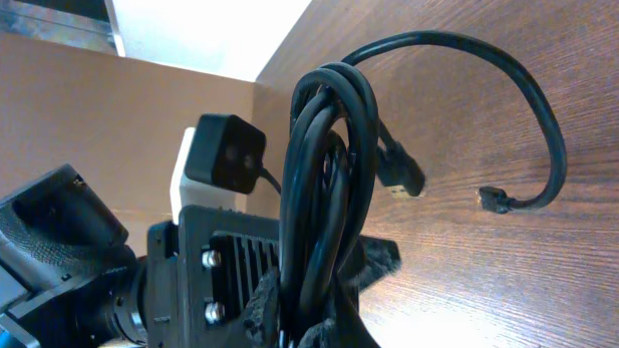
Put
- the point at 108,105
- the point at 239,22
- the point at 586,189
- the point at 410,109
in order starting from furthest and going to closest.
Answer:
the point at 108,105
the point at 239,22
the point at 410,109
the point at 586,189

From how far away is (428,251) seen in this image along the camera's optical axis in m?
0.301

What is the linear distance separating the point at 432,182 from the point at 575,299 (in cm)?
13.5

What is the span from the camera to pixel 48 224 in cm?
17.4

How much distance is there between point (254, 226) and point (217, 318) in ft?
0.128

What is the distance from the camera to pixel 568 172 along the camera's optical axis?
0.203m

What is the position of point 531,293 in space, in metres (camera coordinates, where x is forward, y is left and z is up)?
(0.216, -0.146, -0.079)

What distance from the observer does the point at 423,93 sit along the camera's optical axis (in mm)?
325

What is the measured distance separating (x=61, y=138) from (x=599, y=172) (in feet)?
3.164

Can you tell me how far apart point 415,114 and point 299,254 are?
0.286m

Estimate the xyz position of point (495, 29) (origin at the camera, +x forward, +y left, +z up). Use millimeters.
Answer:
(259, -148, 115)

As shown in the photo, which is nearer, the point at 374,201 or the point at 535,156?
the point at 535,156

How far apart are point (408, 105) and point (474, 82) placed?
0.079m

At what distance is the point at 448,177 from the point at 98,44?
3.073 ft

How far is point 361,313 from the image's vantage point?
38.4 cm

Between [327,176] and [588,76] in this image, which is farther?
[588,76]

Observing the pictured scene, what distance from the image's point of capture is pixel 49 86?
77.1 cm

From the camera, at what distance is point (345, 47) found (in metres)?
0.482

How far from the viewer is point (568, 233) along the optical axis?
0.656ft

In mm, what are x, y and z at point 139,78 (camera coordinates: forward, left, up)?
(854, 453, 254)

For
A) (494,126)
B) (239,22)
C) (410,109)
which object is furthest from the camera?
(239,22)

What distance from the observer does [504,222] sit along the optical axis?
237mm

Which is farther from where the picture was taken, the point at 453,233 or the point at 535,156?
the point at 453,233
